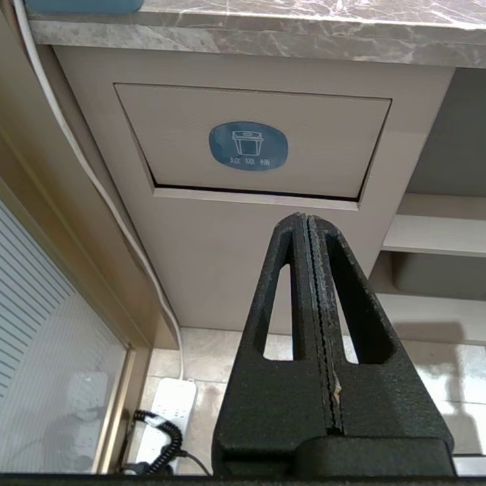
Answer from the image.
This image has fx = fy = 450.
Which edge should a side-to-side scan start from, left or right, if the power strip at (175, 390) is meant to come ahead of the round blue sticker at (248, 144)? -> left
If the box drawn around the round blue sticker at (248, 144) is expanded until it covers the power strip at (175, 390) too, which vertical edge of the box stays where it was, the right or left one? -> right
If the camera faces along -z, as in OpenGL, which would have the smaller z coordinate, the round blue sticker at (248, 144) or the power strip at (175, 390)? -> the power strip
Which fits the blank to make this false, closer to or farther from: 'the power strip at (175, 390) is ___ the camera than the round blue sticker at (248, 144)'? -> closer to
